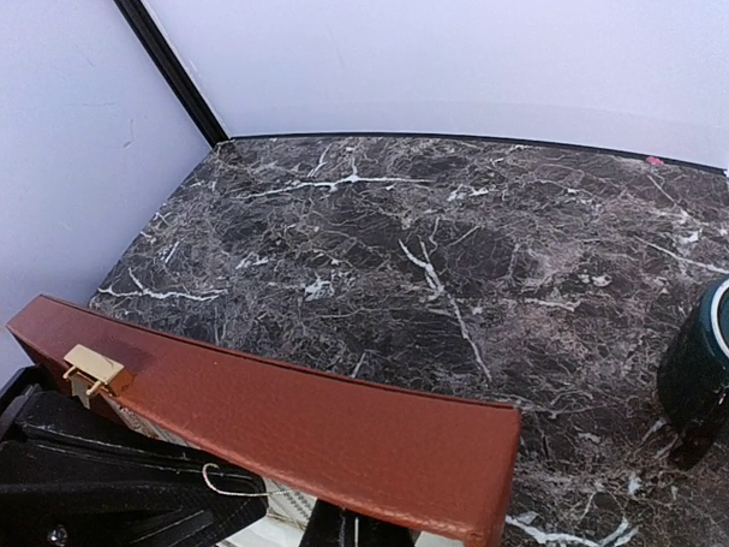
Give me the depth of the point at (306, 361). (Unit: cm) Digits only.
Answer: 35.5
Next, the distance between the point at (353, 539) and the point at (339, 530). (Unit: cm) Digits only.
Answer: 0.3
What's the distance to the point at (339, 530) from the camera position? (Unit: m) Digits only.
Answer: 0.065
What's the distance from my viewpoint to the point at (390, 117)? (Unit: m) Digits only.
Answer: 0.544
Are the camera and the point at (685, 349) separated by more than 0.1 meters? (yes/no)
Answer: yes
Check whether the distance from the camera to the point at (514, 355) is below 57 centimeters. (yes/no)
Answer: yes
